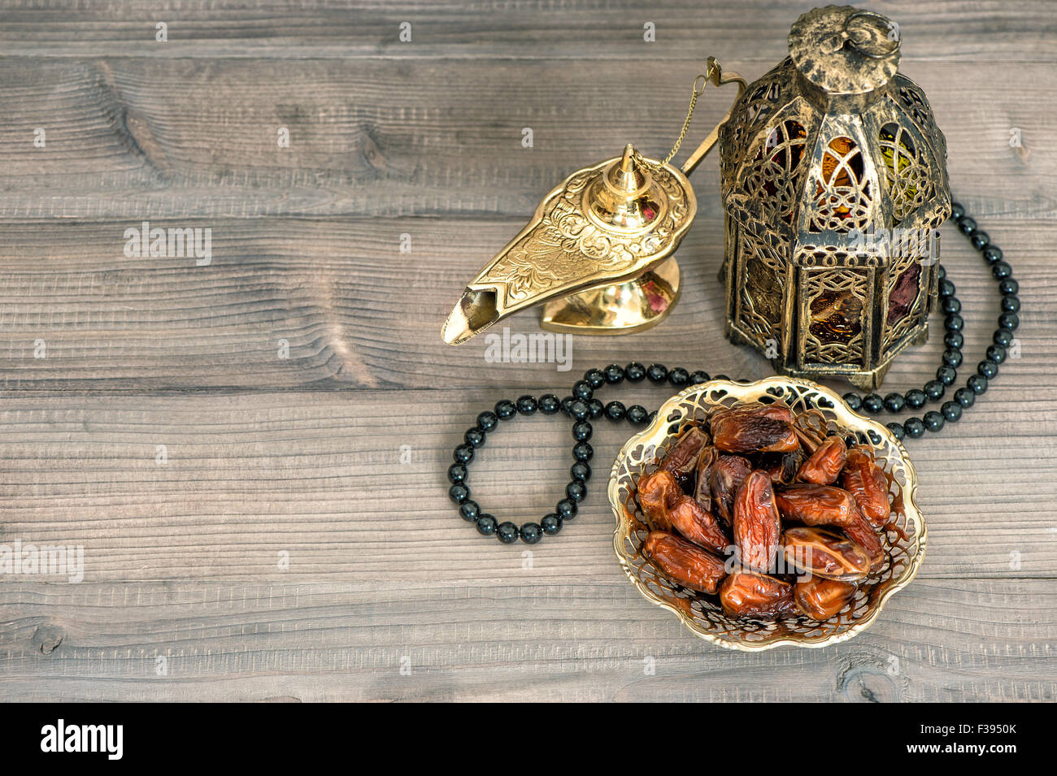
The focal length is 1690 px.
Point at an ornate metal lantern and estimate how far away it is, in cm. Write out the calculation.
Position in the image: (834, 201)
Edges: (824, 376), (841, 9)
Span in the image = sqrt((841 - 824)^2 + (376 - 9)^2) = 367 px
Actual span: about 15.0 cm
Depth = focal length * actual span / span in the image = 1690 * 15.0 / 367 = 69.1 cm
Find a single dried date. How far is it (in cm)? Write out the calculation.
Position in the image: (756, 522)
Edges: (754, 471), (758, 570)
Span in the image = sqrt((758 - 754)^2 + (570 - 471)^2) = 99 px
Actual span: about 4.0 cm
Depth = focal length * actual span / span in the image = 1690 * 4.0 / 99 = 68.3 cm
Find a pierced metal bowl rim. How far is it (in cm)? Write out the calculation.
Position in the image: (743, 388)
Edges: (610, 474), (924, 544)
Span in the image = sqrt((924 - 610)^2 + (544 - 474)^2) = 322 px
Actual span: about 13.3 cm
Depth = focal length * actual span / span in the image = 1690 * 13.3 / 322 = 69.8 cm
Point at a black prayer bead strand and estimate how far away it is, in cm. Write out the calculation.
Position in the image: (680, 380)
Edges: (448, 477), (1019, 321)
Span in the image = sqrt((1019 - 448)^2 + (477 - 321)^2) = 592 px
Actual span: about 26.7 cm
Depth = focal length * actual span / span in the image = 1690 * 26.7 / 592 = 76.2 cm
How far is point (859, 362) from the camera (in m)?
0.745
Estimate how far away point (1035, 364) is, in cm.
77.7
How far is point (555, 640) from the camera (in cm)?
72.6
